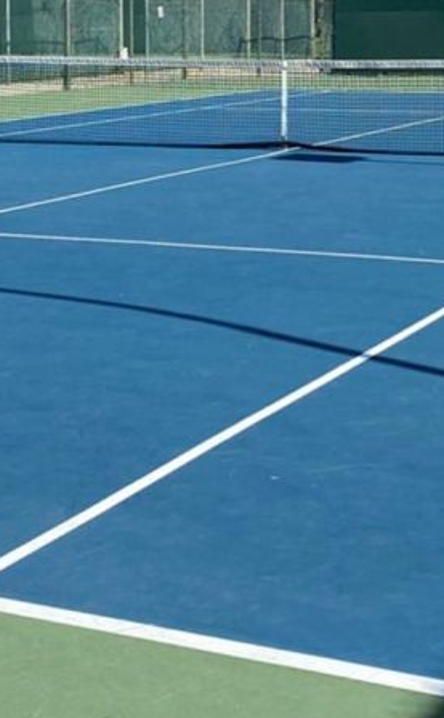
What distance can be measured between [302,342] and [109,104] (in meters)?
20.0

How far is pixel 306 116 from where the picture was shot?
82.6ft

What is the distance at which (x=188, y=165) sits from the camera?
17926 millimetres

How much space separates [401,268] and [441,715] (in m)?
7.08

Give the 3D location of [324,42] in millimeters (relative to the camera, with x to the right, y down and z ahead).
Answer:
(2424, -7427, 39244)

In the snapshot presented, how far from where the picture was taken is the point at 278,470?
6353 millimetres

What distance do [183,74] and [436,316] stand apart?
25.1m

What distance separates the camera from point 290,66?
1952 centimetres

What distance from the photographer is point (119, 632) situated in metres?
4.77

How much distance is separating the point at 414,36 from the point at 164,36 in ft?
23.0

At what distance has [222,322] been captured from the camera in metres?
9.25

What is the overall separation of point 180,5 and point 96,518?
1184 inches

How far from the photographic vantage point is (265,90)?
30644 millimetres

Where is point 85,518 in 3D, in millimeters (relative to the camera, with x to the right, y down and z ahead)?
(-461, 534, 5784)

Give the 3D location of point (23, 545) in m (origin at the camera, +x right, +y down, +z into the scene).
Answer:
(-0.64, 0.60, 5.52)

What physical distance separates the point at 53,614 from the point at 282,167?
42.8 feet

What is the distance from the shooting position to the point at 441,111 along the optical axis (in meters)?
25.8

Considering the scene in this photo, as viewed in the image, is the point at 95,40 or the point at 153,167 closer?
the point at 153,167

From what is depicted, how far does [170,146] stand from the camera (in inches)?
802
